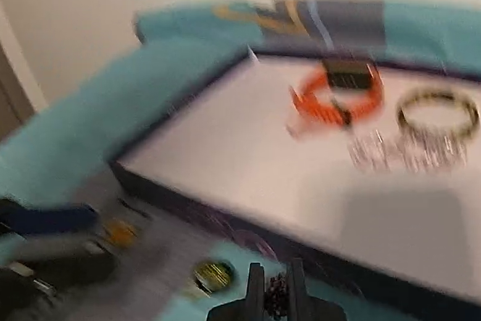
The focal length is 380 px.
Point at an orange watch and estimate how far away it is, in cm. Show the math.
Position in the image: (333, 75)
Endpoints: (290, 92), (383, 95)
Size in pixels = sqrt((383 - 290)^2 + (95 - 92)^2) = 93 px
Actual size ≈ 7.5 cm
Depth = focal length * actual size / size in pixels = 380 * 7.5 / 93 = 30.6 cm
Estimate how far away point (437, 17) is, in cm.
32.4
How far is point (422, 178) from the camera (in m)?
0.221
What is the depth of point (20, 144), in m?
0.409
